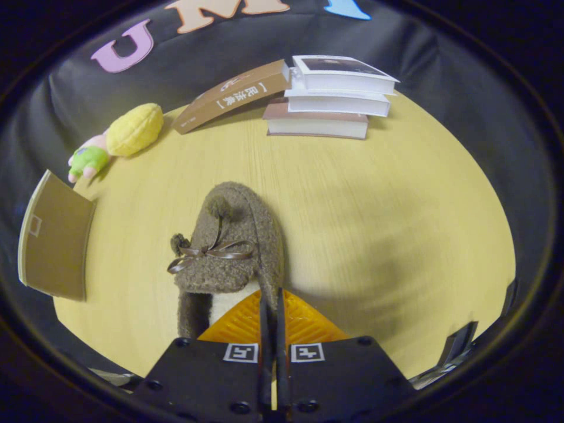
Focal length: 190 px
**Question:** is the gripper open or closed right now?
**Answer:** It's closed or very nearly so, with the fingers close together.

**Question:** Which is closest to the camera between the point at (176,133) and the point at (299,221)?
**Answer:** The point at (299,221)

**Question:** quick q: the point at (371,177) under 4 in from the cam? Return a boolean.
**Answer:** False

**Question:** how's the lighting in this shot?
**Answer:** Bright, with dark corners

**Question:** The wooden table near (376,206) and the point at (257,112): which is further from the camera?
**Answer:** The point at (257,112)

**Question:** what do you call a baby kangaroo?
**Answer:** A joey

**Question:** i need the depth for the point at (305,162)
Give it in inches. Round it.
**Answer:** About 10 in

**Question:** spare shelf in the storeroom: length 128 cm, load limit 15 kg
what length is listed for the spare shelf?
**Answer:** The spare shelf is listed as 128 cm long.

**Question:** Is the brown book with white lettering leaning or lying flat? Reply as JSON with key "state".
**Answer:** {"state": "leaning"}

